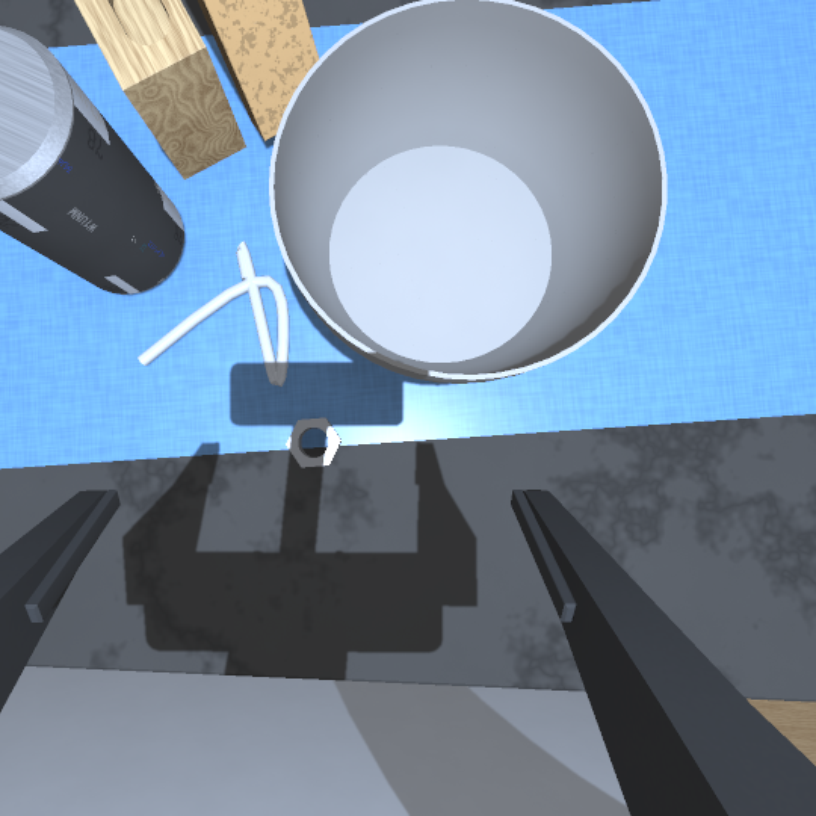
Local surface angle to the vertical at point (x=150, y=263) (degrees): 0 degrees
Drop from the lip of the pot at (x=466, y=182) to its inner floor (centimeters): 7.8 centimetres
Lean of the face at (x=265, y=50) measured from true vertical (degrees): 29 degrees
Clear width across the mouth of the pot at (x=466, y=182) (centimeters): 15.8 centimetres
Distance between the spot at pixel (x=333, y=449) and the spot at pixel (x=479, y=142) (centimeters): 18.8 centimetres
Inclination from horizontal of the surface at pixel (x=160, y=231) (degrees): 90 degrees
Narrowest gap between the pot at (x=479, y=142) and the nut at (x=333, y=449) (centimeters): 4.3 centimetres
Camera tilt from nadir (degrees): 6 degrees
